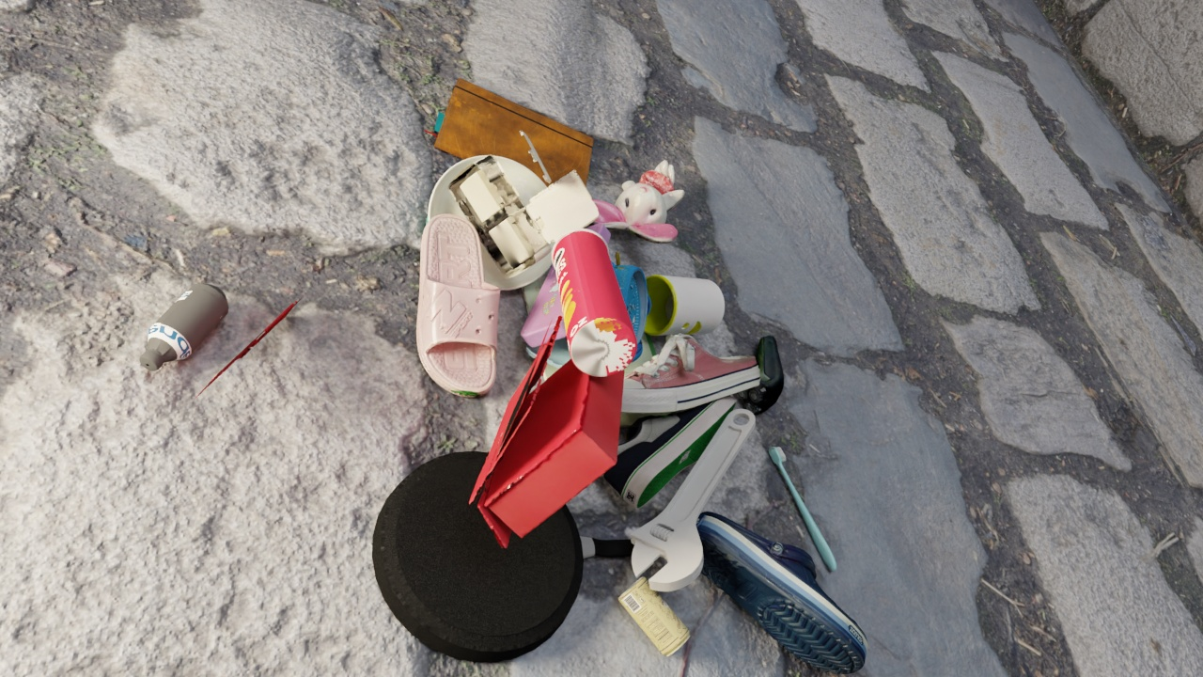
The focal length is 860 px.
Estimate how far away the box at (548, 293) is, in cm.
113.0
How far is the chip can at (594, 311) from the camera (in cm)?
93.6
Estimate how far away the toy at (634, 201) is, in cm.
131.4
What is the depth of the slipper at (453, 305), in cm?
103.3
